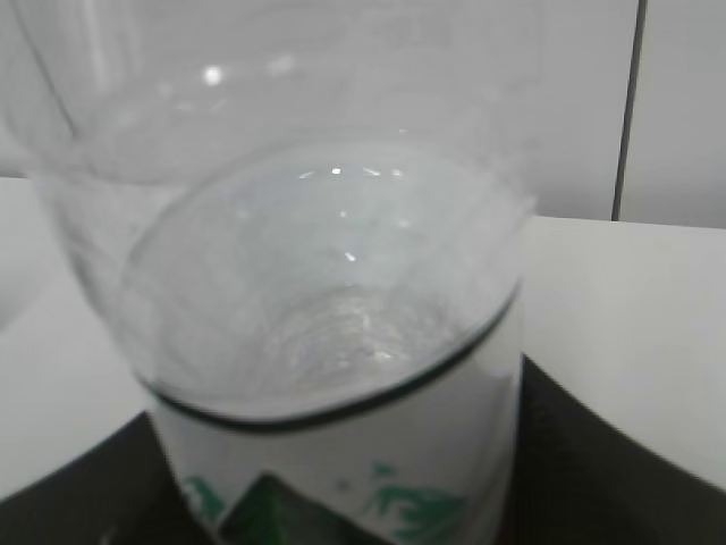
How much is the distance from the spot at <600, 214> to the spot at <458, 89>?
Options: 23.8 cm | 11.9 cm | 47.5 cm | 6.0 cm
11.9 cm
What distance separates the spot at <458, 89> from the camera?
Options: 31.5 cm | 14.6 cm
31.5 cm
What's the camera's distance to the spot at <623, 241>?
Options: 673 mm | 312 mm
312 mm
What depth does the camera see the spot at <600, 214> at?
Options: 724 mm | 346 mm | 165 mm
346 mm
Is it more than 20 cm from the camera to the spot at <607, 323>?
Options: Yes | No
Yes
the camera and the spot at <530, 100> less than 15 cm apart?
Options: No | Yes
No
